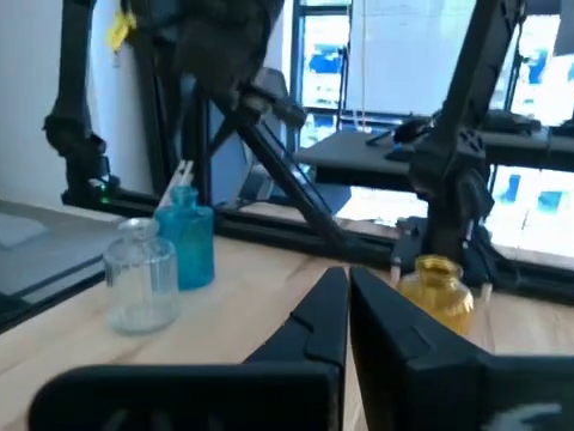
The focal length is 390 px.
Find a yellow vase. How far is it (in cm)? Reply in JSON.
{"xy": [432, 287], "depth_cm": 29.8}
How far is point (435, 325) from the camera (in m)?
0.07
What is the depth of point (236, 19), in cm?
33.6
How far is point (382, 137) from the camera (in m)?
1.16
